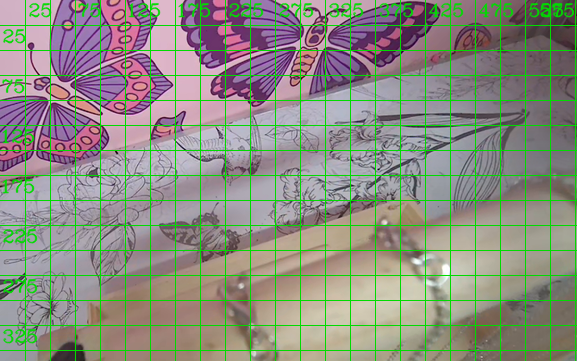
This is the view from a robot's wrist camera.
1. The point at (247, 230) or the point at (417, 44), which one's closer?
The point at (247, 230).
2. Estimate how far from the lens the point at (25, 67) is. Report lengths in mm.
~324 millimetres.
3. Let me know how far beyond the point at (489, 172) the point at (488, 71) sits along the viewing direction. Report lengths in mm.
~127 millimetres.
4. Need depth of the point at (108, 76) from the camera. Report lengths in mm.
~378 millimetres.
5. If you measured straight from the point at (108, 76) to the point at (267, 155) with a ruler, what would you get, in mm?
~210 millimetres.
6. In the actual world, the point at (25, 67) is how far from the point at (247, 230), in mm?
~290 millimetres.
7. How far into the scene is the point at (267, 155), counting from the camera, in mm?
~437 millimetres.
